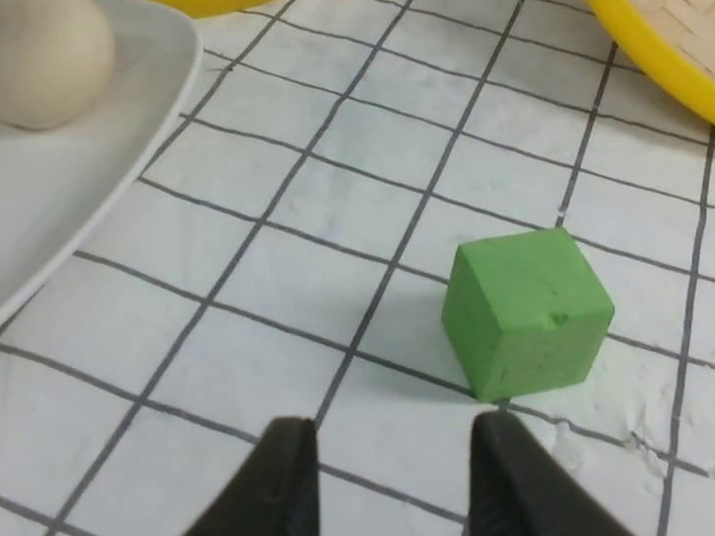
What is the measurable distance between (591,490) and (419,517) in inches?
1.92

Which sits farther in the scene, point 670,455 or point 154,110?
point 154,110

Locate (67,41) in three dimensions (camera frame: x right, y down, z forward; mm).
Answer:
(-95, -75, 295)

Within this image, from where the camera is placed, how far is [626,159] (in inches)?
13.70

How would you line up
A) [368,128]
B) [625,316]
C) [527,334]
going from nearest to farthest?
[527,334] → [625,316] → [368,128]

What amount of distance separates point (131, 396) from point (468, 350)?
0.097 m

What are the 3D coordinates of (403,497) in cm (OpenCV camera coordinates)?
(1.2, 6.1, 23.8)

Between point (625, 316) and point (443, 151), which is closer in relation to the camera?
point (625, 316)

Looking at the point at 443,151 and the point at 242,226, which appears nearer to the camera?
the point at 242,226

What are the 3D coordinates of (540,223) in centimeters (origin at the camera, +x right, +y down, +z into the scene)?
(6.5, -1.6, 31.8)

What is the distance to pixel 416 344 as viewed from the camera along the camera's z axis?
0.897 feet

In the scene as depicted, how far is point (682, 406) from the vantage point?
0.268 meters

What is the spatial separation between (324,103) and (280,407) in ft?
0.478

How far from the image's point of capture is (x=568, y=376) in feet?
0.865

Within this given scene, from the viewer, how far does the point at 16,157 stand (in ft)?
1.007

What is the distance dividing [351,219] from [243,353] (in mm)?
69

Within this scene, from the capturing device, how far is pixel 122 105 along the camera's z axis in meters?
0.324

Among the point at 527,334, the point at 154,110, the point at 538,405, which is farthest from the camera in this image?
the point at 154,110

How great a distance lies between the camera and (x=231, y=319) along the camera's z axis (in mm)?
273

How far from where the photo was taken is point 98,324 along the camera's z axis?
26.7cm

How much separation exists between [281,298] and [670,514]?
0.128m

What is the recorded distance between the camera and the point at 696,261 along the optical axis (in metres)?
0.312

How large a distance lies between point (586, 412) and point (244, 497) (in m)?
0.187
